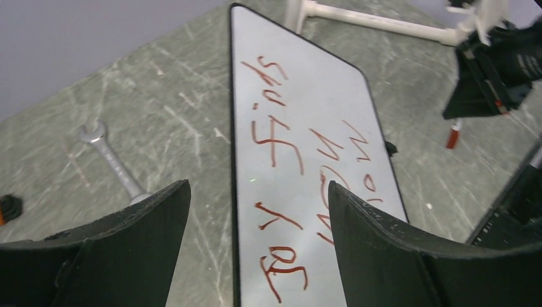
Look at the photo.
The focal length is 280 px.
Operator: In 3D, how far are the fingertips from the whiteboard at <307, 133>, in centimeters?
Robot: ~22.6 centimeters
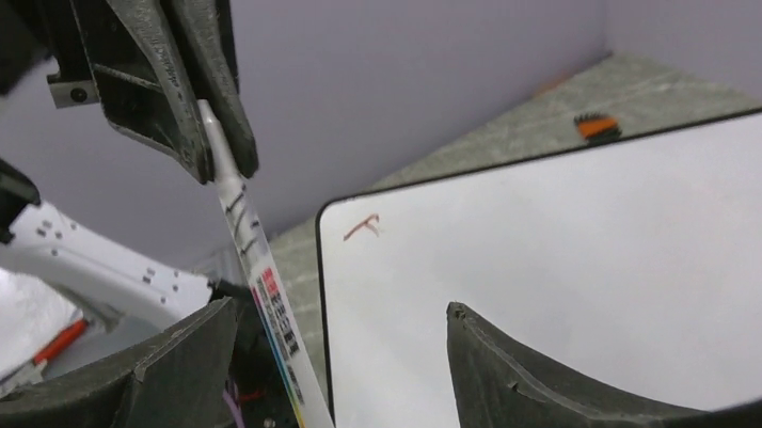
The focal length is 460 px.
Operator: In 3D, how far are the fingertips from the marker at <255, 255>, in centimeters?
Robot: ~3.4 centimeters
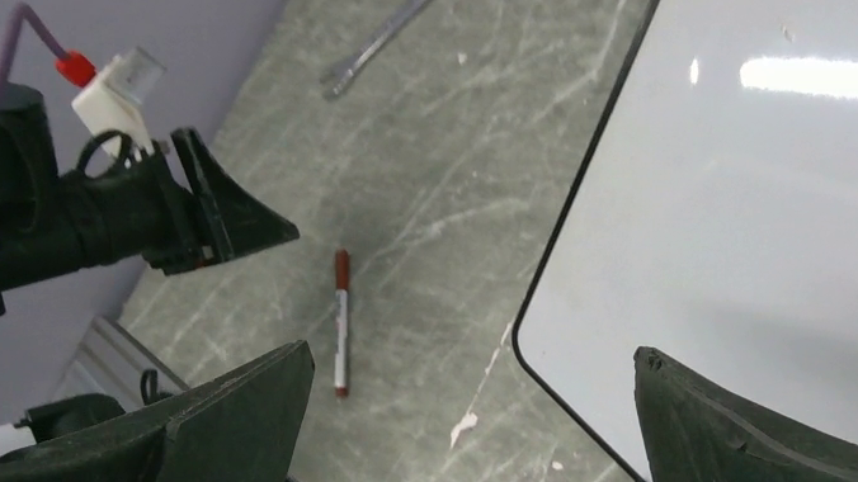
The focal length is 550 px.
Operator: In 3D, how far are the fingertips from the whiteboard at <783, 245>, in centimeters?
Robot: ~18.7 centimeters
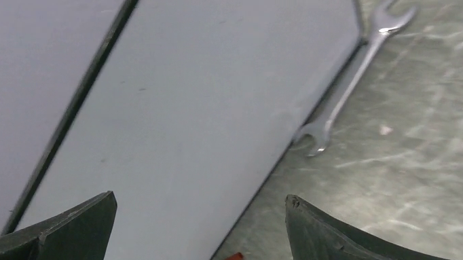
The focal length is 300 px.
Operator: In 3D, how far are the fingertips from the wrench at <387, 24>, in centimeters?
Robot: ~36.6 centimeters
